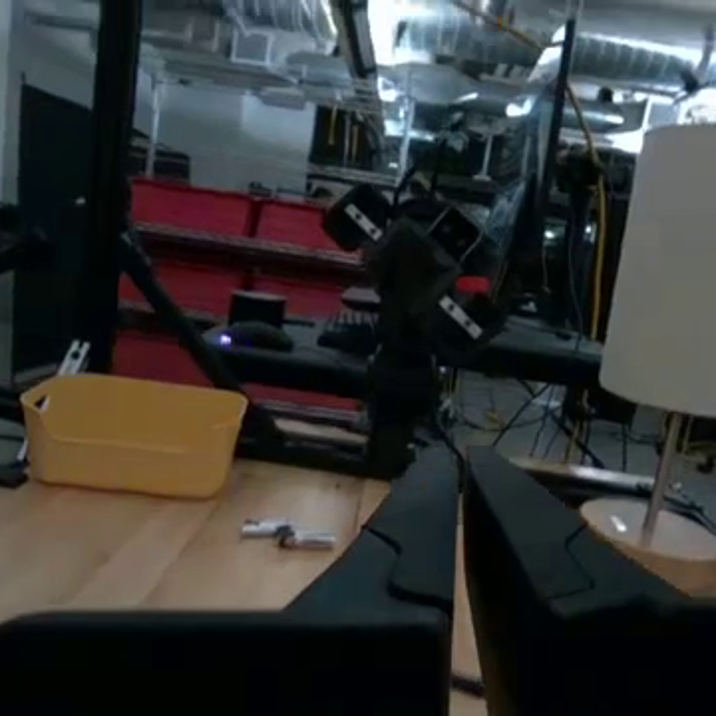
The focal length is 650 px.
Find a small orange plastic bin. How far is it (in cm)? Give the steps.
Position in the image: (146, 456)
Edge pixels: (26, 423), (233, 446)
Size in pixels = sqrt((233 - 26)^2 + (446 - 423)^2) = 208 px
Real size: about 18.5 cm
Depth = focal length * real size / size in pixels = 650 * 18.5 / 208 = 57.8 cm
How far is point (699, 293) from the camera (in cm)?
56.3
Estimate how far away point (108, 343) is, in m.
0.729
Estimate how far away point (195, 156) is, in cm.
439.5
